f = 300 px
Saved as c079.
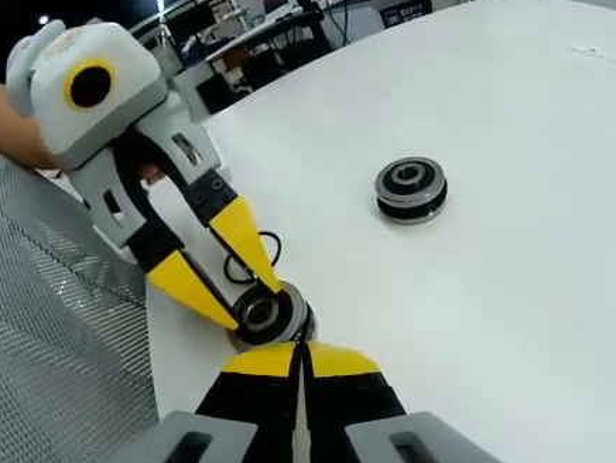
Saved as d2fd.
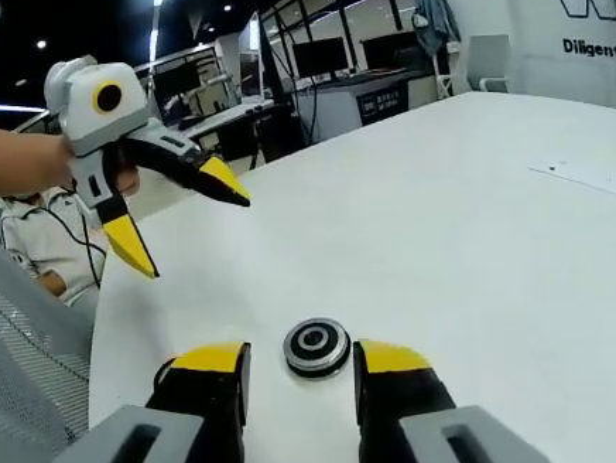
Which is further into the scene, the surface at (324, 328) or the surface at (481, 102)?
The surface at (481, 102)
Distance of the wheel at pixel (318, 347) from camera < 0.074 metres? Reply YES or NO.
NO
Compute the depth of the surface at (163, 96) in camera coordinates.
2.906 metres
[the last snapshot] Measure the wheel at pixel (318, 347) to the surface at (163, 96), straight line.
3.578 metres
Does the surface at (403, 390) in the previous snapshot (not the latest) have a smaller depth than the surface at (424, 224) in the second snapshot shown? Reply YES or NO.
YES
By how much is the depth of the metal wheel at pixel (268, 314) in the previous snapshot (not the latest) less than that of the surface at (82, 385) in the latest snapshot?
0.064 metres
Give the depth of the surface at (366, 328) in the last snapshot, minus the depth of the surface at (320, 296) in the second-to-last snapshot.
0.051 metres
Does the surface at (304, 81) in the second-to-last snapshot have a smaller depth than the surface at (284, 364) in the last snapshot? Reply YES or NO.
NO
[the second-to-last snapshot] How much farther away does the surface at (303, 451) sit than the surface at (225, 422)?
0.044 metres
